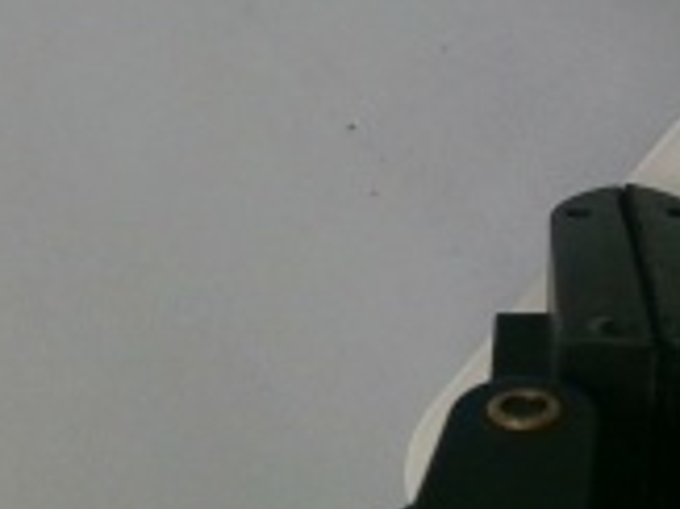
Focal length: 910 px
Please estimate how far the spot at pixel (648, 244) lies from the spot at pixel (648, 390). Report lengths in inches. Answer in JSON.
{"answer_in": 0.7}

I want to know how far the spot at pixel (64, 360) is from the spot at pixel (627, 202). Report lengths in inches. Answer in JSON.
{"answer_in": 4.3}

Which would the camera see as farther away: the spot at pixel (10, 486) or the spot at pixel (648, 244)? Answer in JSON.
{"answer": "spot at pixel (10, 486)"}

